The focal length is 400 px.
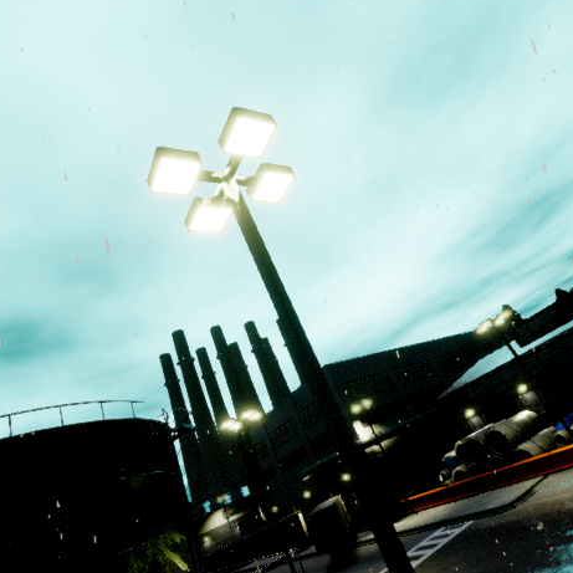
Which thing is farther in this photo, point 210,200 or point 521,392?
point 521,392

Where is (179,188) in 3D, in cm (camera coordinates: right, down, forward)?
(-169, -156, 626)

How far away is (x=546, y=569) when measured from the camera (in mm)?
13714

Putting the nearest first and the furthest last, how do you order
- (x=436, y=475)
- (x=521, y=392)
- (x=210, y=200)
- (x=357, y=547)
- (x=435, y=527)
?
(x=210, y=200) → (x=435, y=527) → (x=357, y=547) → (x=521, y=392) → (x=436, y=475)

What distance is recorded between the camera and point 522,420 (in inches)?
1241

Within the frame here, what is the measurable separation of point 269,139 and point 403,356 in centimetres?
4594

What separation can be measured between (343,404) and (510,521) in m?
19.7

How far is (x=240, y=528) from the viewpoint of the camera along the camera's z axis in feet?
193

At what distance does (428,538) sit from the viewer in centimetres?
2497

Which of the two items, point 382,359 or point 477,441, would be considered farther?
point 382,359

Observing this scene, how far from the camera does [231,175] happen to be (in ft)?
21.4

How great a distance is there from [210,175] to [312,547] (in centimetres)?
4579

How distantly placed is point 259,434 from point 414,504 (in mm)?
24036

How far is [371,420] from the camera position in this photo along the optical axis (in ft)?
132

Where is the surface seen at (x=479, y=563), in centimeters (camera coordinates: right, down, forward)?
(820, 1179, 1705)

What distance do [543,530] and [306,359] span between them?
19.2 metres

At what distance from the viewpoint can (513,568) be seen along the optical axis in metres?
15.0

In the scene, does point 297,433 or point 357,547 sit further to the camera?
point 297,433

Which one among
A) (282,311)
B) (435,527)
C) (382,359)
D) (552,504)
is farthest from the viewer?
(382,359)

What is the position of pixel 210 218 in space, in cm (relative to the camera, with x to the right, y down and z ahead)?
(-137, -124, 714)

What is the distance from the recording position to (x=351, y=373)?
4274cm

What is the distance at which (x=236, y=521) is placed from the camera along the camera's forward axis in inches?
2873

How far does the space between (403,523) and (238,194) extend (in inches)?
1339
